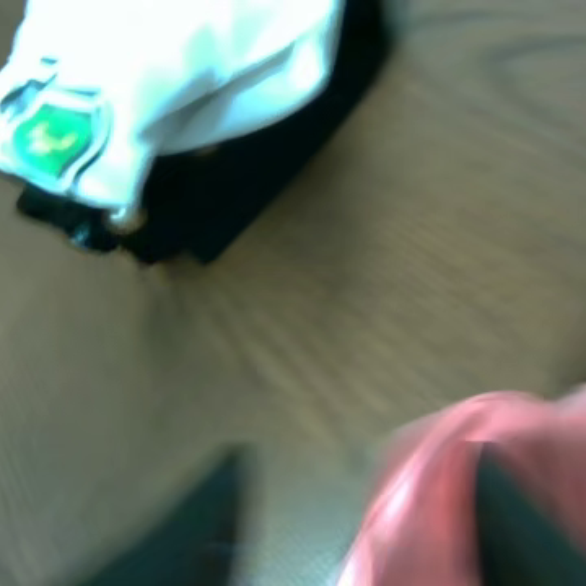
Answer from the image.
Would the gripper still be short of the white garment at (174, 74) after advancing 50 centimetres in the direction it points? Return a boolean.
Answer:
false
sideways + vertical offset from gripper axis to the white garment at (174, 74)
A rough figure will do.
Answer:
11 centimetres to the left; 6 centimetres up
